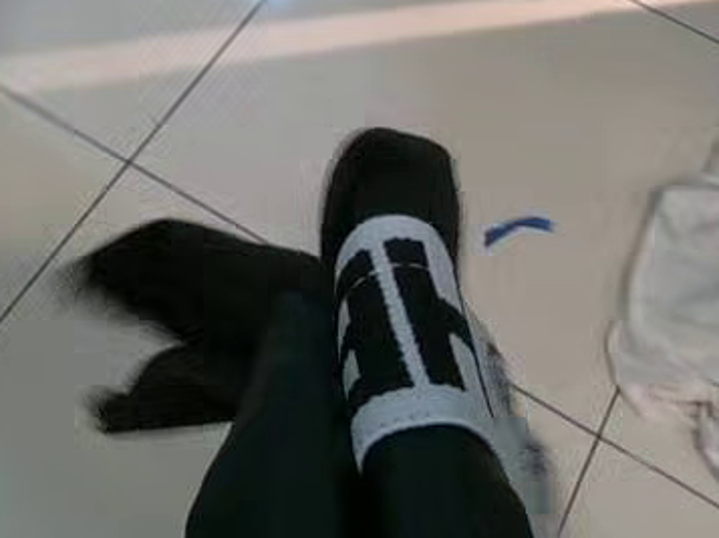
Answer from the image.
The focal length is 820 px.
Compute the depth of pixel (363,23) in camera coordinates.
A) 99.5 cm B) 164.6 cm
A
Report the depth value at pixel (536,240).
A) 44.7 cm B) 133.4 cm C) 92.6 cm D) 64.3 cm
C
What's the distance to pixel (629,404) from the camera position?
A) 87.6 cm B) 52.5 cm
A
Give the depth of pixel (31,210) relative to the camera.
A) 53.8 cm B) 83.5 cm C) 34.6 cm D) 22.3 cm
B
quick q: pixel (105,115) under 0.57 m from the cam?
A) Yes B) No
B
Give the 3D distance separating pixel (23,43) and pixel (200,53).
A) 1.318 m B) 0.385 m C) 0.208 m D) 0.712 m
C
